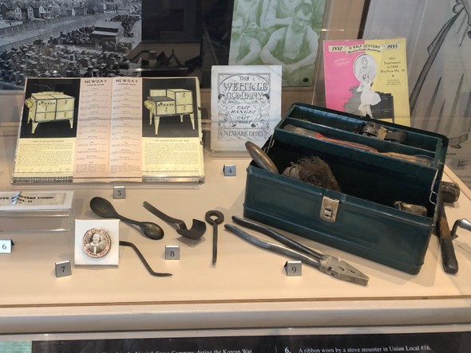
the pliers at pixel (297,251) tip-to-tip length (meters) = 0.25
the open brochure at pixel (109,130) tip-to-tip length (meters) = 0.35
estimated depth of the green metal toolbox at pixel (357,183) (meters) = 1.27
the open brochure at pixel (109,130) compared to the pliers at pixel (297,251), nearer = pliers
